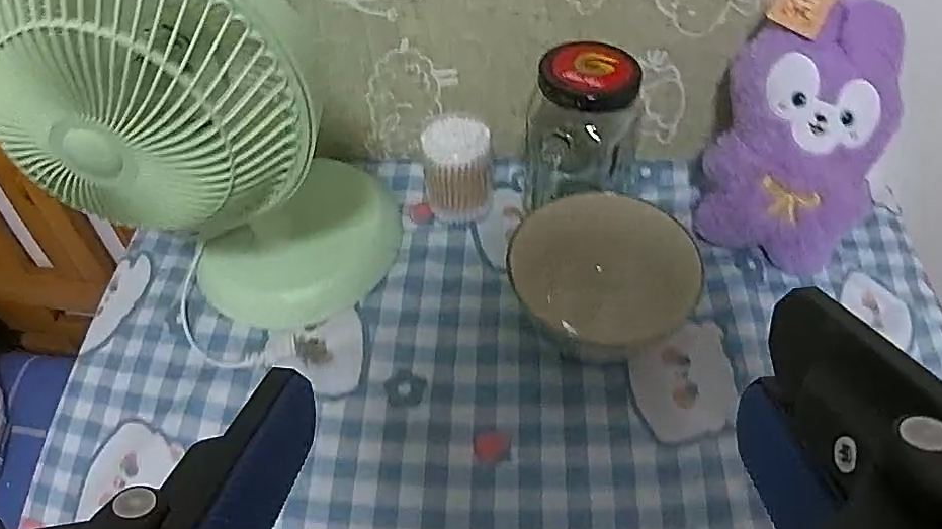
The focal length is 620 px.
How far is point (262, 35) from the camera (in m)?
0.237
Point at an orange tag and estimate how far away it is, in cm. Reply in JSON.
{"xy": [804, 2], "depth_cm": 40.4}
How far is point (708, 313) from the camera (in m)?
0.442
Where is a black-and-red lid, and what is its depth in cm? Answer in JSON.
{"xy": [579, 75], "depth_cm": 40.8}
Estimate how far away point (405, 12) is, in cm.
45.2
